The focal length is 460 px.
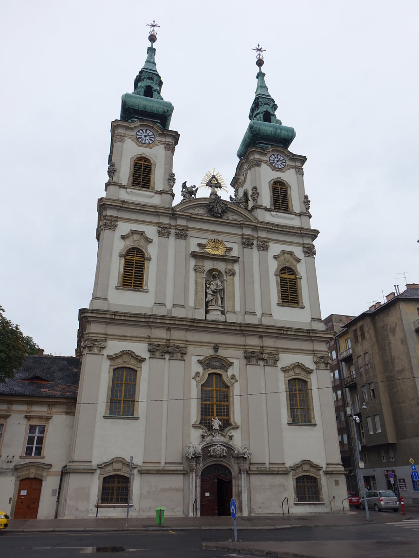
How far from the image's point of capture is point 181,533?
672 inches

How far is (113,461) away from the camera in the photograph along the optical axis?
22656mm

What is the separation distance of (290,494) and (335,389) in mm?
30279

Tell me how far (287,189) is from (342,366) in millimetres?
23966

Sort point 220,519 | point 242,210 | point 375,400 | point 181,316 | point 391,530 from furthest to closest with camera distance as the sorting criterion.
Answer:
point 375,400 → point 242,210 → point 181,316 → point 220,519 → point 391,530

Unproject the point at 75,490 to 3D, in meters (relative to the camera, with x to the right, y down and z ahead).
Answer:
(-6.24, 9.88, 21.62)

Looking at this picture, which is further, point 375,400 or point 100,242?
point 375,400

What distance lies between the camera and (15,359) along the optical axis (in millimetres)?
24609

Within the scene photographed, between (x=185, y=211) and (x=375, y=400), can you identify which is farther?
(x=375, y=400)

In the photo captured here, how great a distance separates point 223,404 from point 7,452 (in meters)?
11.4

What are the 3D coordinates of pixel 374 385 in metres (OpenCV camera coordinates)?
(14.76, 9.56, 41.50)

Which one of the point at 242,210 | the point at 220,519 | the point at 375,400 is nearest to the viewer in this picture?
the point at 220,519

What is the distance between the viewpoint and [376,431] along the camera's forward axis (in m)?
40.7

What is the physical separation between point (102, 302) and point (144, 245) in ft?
15.8

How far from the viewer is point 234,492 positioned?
78.4 ft

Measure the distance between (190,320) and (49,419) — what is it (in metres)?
9.21

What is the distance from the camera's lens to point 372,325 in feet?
143

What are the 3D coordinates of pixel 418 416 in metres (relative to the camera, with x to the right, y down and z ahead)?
(16.46, 10.82, 36.50)

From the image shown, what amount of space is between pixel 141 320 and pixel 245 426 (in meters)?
8.20

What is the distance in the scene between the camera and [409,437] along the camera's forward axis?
3725 cm

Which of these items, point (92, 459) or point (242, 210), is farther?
point (242, 210)

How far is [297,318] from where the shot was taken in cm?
2977

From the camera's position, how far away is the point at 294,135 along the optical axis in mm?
38438
